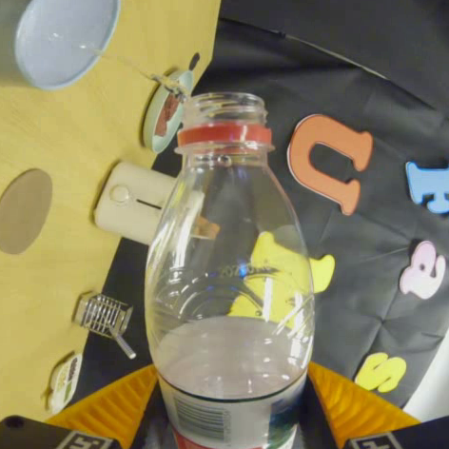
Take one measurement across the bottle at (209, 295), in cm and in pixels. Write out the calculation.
Physical size ~ 5.6 cm
Edge pixels: (146, 295), (313, 295)
Size in pixels = 313 - 146 = 167 px
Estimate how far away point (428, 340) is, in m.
1.130
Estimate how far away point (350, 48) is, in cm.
83.4
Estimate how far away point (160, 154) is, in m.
0.781
